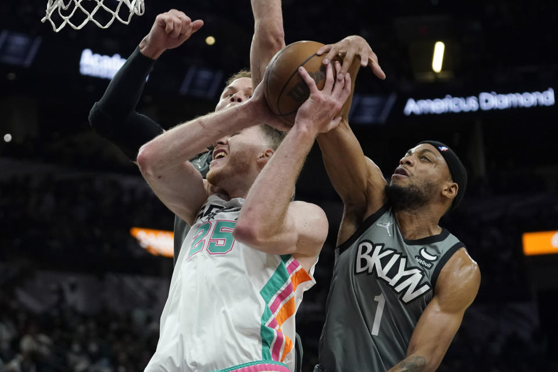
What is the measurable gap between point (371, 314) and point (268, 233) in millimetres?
1318

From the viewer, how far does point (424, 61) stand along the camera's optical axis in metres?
21.0

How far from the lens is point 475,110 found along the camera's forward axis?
18.5m

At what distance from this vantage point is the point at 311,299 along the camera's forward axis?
16.4 metres

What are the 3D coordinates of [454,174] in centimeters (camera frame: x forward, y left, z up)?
(409, -97, 7)

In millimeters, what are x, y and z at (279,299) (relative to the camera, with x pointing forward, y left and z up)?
(2723, -3, -417)

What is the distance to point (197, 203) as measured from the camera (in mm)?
3068

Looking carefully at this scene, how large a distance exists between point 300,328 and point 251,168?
1245 cm

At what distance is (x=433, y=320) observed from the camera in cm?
359

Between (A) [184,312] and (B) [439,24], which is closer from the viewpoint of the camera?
(A) [184,312]

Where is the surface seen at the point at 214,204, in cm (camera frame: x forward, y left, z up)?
(299, 26, -8)

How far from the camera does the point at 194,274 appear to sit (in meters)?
2.71

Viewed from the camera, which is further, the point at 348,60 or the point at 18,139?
the point at 18,139

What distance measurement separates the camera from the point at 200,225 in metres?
2.92

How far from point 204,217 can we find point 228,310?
47 centimetres

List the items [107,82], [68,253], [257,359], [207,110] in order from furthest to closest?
[207,110], [107,82], [68,253], [257,359]

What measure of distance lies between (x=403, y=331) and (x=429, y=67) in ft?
59.4

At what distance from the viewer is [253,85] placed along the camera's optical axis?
3482 mm

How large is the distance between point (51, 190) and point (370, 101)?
28.8 feet

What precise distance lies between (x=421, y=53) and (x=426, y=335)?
18.2 meters

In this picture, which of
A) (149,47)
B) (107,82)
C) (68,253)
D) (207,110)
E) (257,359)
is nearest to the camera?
(257,359)

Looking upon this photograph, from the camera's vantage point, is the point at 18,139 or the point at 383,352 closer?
the point at 383,352

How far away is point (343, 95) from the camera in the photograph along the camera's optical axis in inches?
107
